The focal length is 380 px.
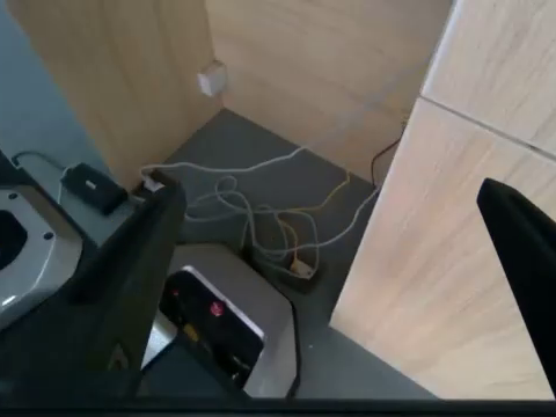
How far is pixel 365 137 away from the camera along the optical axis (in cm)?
105.0

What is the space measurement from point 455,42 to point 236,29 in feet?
2.997

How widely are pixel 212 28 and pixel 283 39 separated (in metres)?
0.259

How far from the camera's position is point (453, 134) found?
1.084 ft

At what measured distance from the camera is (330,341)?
0.986 meters

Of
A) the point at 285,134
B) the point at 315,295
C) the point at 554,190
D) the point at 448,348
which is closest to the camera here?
the point at 554,190

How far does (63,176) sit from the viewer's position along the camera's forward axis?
1.175m

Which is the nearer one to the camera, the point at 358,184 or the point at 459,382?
the point at 459,382

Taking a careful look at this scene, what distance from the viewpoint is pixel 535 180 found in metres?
0.314

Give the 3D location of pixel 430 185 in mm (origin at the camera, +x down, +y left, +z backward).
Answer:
(-25, -167, -404)

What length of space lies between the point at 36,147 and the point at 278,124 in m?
0.741

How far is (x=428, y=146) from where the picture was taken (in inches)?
14.23

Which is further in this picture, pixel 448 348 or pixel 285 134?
pixel 285 134

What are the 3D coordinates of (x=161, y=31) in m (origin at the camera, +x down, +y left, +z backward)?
(-0.456, 0.299, -0.993)

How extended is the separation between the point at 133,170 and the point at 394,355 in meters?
0.906

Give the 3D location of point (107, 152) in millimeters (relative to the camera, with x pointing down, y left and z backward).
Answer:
(-154, 468, -1069)

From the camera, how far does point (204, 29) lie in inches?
43.45

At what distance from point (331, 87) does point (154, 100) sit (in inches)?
19.86

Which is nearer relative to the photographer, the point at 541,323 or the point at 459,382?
the point at 541,323

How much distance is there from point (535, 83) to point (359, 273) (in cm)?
44.5

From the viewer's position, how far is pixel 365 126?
1.019 m

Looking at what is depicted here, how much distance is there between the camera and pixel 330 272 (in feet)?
3.517

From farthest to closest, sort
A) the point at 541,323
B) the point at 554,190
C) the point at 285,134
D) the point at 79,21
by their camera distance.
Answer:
1. the point at 285,134
2. the point at 79,21
3. the point at 554,190
4. the point at 541,323
